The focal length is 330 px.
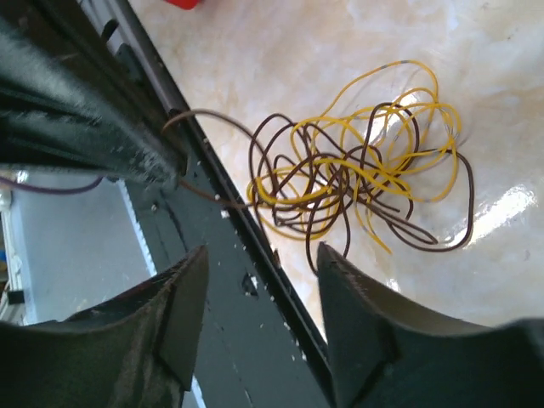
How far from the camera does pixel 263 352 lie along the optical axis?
0.817 feet

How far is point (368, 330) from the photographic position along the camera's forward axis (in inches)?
3.10

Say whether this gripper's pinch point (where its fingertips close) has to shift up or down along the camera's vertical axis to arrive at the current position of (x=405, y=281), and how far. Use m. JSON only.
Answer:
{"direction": "down", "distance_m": 0.023}

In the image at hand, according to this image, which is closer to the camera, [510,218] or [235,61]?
[510,218]

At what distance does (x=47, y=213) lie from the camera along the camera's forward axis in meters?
0.570

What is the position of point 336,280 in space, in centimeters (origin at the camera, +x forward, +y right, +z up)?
(11.3, 2.2, -2.5)

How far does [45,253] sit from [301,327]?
51.9 centimetres

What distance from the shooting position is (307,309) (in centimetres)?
23.2

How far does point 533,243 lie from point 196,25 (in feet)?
1.117

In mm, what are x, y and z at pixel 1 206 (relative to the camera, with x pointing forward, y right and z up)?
(694, -570, 2)

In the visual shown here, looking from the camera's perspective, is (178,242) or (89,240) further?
(89,240)

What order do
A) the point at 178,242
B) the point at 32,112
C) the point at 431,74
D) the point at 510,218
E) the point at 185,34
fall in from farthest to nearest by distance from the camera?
the point at 185,34, the point at 178,242, the point at 431,74, the point at 510,218, the point at 32,112

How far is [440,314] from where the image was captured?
7.8 centimetres

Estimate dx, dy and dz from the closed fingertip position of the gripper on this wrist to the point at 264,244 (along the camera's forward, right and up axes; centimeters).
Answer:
(11.3, -0.2, -0.9)

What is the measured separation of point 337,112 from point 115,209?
0.313 meters

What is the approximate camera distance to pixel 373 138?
209mm

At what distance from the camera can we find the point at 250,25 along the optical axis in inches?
11.36

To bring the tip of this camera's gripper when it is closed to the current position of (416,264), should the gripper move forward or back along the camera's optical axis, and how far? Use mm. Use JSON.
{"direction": "forward", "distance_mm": 38}

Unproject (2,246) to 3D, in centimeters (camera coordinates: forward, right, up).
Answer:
(68.6, -56.3, -8.2)

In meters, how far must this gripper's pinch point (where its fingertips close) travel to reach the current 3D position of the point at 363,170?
0.093

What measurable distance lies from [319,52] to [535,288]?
0.194 meters

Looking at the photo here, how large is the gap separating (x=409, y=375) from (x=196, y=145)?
11.76 inches

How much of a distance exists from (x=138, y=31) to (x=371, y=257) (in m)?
0.395

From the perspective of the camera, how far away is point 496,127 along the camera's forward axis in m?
0.167

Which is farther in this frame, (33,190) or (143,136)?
(33,190)

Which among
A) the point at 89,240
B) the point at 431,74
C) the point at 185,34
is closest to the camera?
the point at 431,74

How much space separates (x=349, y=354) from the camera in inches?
3.76
